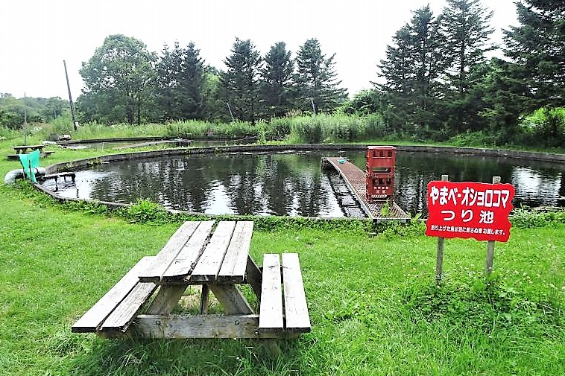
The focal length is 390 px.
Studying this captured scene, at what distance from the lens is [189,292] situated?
2.95 meters

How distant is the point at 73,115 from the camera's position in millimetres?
24298

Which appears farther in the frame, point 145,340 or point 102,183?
point 102,183

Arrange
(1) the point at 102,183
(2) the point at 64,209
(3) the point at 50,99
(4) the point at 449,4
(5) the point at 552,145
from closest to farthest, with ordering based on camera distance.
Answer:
(2) the point at 64,209, (1) the point at 102,183, (5) the point at 552,145, (4) the point at 449,4, (3) the point at 50,99

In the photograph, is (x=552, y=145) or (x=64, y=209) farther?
(x=552, y=145)

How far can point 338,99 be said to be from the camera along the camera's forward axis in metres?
33.8

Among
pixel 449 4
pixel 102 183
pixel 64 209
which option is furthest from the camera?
pixel 449 4

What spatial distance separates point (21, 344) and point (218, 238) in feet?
4.25

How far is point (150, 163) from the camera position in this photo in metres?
13.7

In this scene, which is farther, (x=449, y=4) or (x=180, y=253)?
(x=449, y=4)

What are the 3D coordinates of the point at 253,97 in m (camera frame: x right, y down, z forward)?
(-2.25, -7.07, 30.42)

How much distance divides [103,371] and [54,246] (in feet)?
8.63

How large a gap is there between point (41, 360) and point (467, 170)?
12.0 m

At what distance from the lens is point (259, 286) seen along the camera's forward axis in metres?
2.79

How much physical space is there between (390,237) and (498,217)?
223 centimetres

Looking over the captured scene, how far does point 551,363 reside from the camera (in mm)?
2045

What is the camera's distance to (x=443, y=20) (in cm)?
2102

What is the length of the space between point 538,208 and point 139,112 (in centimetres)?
3547

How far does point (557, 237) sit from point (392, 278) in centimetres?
265

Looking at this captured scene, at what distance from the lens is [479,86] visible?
18.5 meters

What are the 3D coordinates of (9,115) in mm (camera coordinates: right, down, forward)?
(-18020, -4820, 25443)

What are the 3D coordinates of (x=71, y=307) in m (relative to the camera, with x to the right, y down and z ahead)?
(-1.50, 0.85, 2.75)

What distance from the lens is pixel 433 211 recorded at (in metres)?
2.69
